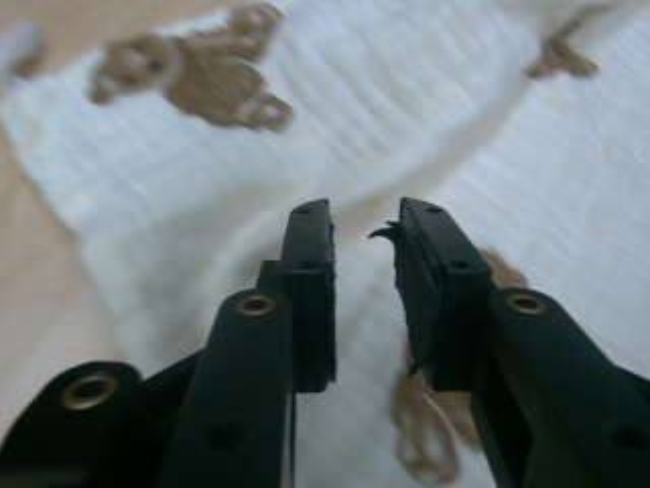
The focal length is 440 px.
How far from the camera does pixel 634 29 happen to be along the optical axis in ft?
0.651

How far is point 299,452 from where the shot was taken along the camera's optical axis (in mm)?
121

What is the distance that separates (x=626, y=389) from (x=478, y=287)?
1.06 inches

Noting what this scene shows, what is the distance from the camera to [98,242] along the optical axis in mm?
139

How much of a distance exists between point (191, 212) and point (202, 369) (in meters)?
0.093

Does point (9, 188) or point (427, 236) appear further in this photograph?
point (9, 188)

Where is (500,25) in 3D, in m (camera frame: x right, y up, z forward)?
(0.077, 0.096, 0.191)

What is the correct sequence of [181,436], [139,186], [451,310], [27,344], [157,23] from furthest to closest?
[157,23] → [139,186] → [27,344] → [451,310] → [181,436]

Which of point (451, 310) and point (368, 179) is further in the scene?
point (368, 179)

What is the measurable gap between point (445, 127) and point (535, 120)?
0.123 ft

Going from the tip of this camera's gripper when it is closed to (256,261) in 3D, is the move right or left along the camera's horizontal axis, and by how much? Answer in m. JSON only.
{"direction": "left", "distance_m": 0.034}

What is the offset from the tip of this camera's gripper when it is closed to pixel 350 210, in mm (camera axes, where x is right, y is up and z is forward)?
(-3, 13, 39)

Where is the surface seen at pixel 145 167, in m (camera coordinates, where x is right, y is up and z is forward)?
(-0.061, 0.026, 0.151)

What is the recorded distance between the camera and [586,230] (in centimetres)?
15.4

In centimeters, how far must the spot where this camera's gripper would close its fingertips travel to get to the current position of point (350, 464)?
6.0

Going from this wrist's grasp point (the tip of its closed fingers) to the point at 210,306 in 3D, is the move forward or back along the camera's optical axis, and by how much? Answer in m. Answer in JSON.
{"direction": "forward", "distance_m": 0.023}

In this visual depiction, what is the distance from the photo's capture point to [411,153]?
0.161 m

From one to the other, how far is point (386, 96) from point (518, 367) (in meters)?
0.133

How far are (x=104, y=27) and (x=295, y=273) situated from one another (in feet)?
0.503

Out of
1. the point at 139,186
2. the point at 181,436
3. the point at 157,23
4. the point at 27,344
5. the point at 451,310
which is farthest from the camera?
the point at 157,23

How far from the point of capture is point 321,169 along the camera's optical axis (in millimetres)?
156

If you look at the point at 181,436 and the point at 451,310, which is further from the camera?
the point at 451,310

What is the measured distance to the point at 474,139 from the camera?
0.166m

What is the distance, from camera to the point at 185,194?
148 millimetres

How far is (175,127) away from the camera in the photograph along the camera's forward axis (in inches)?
6.24

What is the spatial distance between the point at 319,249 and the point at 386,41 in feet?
0.428

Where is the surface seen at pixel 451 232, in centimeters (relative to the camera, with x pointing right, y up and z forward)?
(2.6, 0.2, 9.0)
